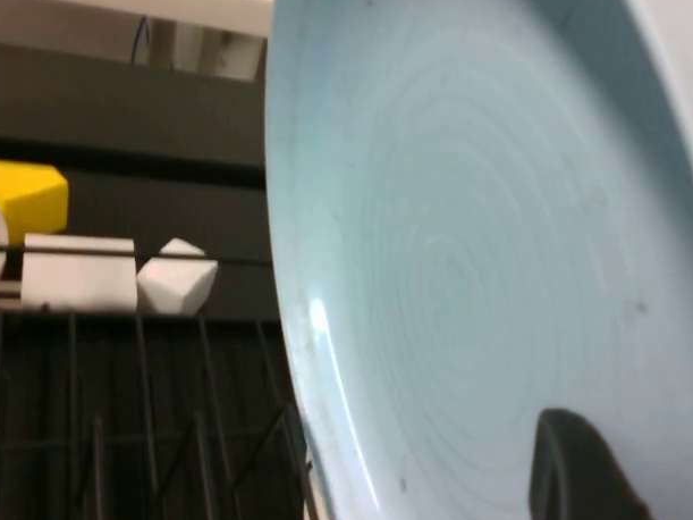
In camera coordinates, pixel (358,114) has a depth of 8.2 in.
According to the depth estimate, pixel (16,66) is 18.3 in from the camera.
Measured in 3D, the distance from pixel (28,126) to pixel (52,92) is 1.6 in.
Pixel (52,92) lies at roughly 18.0 in from the camera.
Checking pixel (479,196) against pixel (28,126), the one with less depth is pixel (479,196).
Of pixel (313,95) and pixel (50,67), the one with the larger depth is pixel (50,67).
